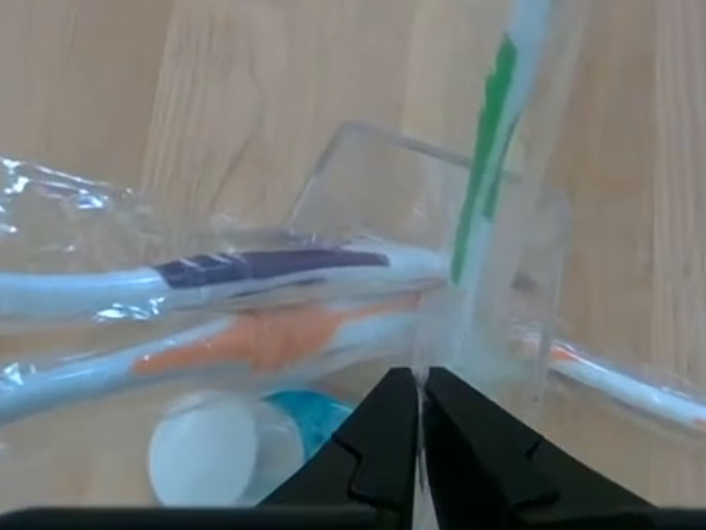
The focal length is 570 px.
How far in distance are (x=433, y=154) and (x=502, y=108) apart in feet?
0.10

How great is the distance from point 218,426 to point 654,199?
0.561ft

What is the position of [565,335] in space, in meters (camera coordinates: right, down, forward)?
(0.073, 0.024, 0.191)

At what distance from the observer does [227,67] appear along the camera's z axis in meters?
0.21

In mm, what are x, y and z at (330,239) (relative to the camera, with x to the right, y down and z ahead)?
(-8, -9, 198)

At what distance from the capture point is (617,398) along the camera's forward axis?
18.7cm

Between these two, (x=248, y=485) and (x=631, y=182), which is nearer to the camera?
(x=248, y=485)

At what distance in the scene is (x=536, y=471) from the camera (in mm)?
64

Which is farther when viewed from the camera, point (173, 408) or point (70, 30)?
point (70, 30)

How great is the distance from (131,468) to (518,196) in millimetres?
162

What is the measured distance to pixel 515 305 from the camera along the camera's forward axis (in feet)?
0.64

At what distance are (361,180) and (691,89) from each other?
0.13 meters

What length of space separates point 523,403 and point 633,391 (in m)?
0.04

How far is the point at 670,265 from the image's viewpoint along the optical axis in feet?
0.64

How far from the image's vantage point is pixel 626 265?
0.20 m

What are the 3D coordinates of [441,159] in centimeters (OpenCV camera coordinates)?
(3.2, -3.8, 20.5)

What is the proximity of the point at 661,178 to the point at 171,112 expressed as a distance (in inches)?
7.07

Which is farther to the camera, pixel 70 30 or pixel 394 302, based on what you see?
pixel 70 30

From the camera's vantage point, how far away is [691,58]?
212 mm

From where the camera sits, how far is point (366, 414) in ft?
0.27

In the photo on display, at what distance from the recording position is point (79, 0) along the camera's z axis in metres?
0.22
